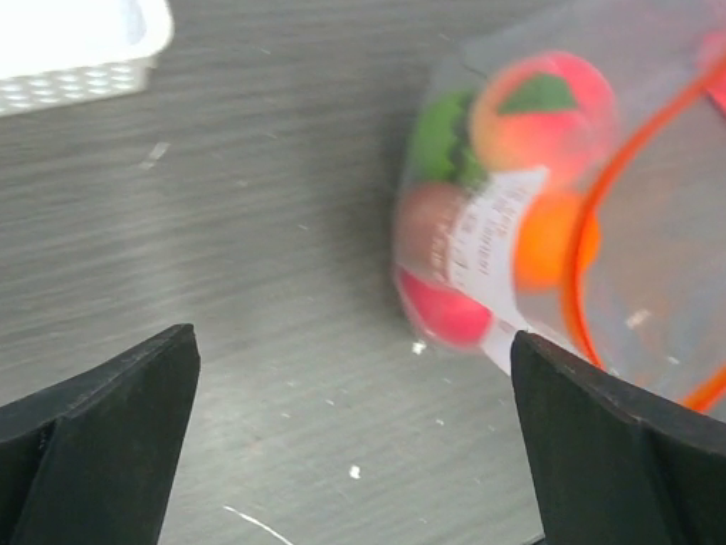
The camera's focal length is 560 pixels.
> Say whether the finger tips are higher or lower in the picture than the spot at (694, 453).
higher
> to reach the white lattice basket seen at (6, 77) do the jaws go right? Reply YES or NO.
NO
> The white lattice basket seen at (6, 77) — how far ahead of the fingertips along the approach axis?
174mm
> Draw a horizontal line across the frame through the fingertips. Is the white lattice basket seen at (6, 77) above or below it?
above
